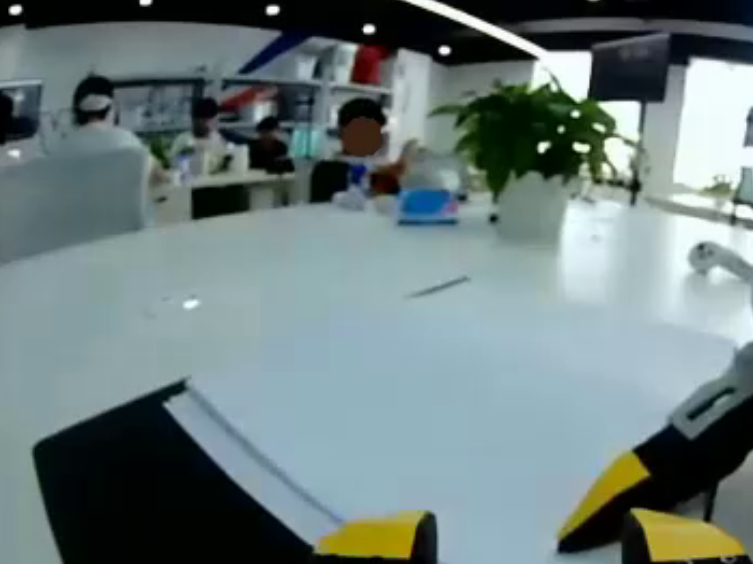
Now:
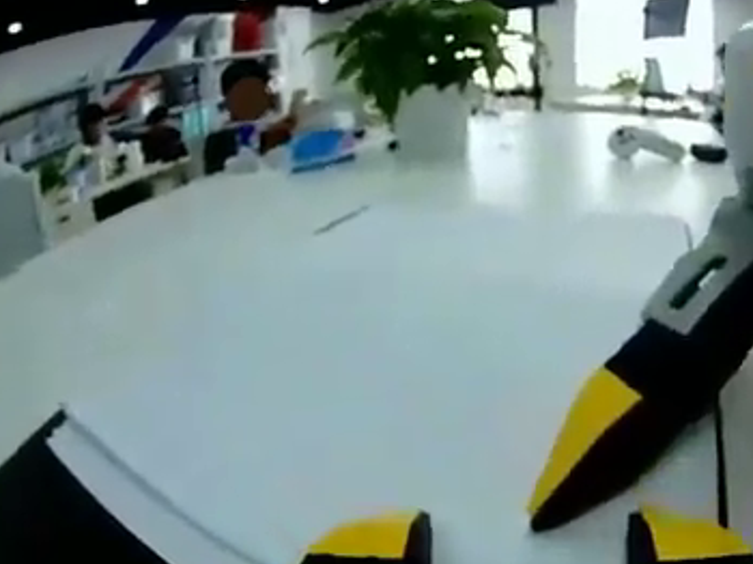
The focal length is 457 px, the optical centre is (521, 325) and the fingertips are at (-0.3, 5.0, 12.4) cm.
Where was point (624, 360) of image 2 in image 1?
[646, 449]
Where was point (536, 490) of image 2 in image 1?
[564, 525]
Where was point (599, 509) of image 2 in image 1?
[609, 545]
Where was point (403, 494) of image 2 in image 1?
[445, 500]
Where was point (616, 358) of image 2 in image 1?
[640, 446]
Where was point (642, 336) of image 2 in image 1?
[663, 435]
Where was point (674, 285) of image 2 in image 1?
[693, 402]
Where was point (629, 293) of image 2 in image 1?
[663, 399]
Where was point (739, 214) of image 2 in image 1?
out of view
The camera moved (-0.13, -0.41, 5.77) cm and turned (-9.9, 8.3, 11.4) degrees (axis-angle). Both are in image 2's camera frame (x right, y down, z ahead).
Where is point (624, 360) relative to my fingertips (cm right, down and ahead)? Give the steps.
Same point in image 1: (646, 449)
Lens distortion: too large to triangulate
Depth by eye ≈ 13.3 cm
Right of the camera = (x − centre x) × depth ÷ focal length = (624 − 521) × 13.3 ÷ 457 = 3.0 cm
Down from the camera = (y − centre y) × depth ÷ focal length = (360 − 325) × 13.3 ÷ 457 = 1.0 cm
From the fingertips = (right, down, depth) − fingertips = (3.0, 1.0, 13.3) − (-0.3, 5.0, 12.4) = (3.3, -4.0, 0.9) cm
If I closed now, would that point be between the fingertips? no
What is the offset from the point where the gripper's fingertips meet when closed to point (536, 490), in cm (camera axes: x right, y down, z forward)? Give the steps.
Same point in image 1: (564, 525)
Lens distortion: too large to triangulate
Depth by eye ≈ 12.5 cm
Right of the camera ≈ 0.4 cm
Down from the camera ≈ 4.7 cm
From the fingertips = (right, down, depth) − fingertips = (0.4, 4.7, 12.5) − (-0.3, 5.0, 12.4) = (0.7, -0.3, 0.1) cm
If I closed now, would that point be between the fingertips? yes
